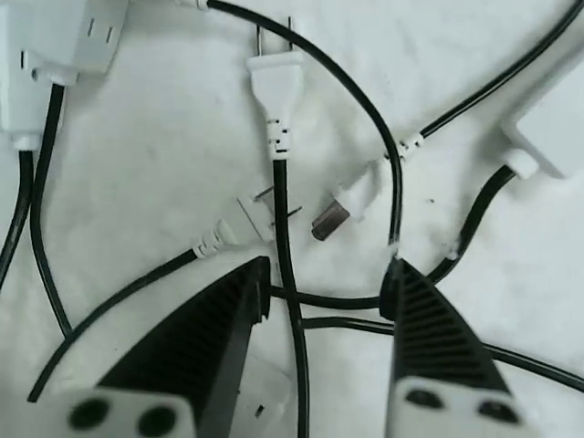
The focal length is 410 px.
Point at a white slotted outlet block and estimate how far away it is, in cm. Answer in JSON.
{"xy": [59, 37], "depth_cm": 15.5}
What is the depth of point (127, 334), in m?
0.205
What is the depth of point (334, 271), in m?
0.174
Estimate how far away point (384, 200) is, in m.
0.164
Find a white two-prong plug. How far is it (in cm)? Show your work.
Position in the image: (276, 87)
Edges: (274, 54), (279, 160)
Size in the image = sqrt((279 - 274)**2 + (160 - 54)**2) = 106 px
Physical size ~ 3.9 cm
Depth = focal length * physical size / size in the image = 410 * 3.9 / 106 = 15.1 cm
